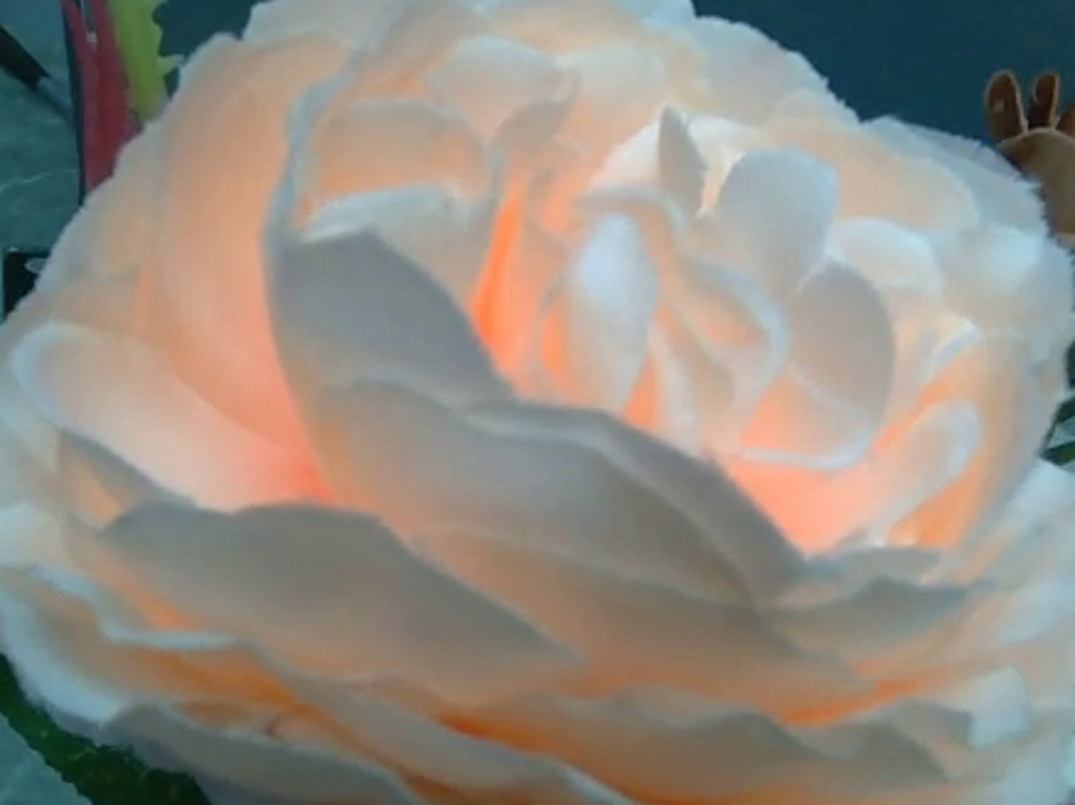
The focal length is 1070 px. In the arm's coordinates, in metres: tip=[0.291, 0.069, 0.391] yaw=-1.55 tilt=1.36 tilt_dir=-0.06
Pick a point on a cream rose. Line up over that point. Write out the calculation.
Cream rose: at (490, 500)
Where the gripper would land: (463, 657)
Gap right in the image ≈ -0.023 m (as if seen from straight overhead; perspective puts the point's pixel right of the landing spot)
Gap up in the image ≈ -0.018 m (as if seen from straight overhead; perspective puts the point's pixel above the landing spot)
Image right, in the arm's axes = (cos(yaw), sin(yaw)) = (cos(-1.55), sin(-1.55)) = (0.021, -1.000)
Image up, in the arm's axes = (-sin(yaw), cos(yaw)) = (1.000, 0.021)
Move = gap right × image right + gap up × image up = -0.023 × (0.021, -1.000) + (-0.018) × (1.000, 0.021) = (-0.018, 0.023) m
Target = tip + move = (0.291, 0.069) + (-0.018, 0.023) = (0.273, 0.092) m
Length of the move = √((-0.018)² + 0.023²) = 0.029 m
Already lined up (within 0.02 m)? 0.029 ≥ 0.02, so no
